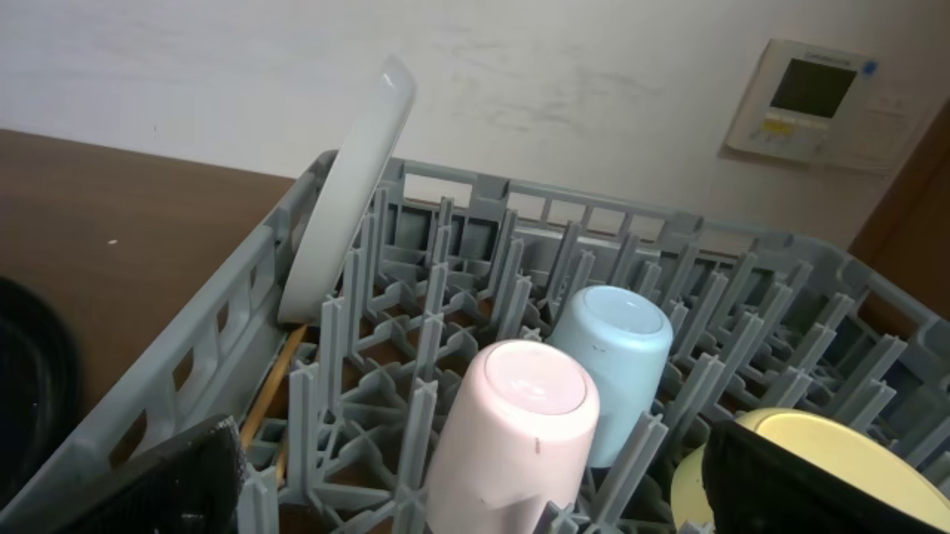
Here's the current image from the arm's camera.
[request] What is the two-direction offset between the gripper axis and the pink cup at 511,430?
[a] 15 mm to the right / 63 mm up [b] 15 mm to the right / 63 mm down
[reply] b
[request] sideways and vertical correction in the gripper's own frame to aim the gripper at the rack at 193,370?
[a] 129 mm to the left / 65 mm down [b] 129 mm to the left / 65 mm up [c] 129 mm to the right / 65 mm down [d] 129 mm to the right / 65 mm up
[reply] a
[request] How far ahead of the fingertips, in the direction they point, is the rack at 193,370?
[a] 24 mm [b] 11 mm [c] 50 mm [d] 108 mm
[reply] d
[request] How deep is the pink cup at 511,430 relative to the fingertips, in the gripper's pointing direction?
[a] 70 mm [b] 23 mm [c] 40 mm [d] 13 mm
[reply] a
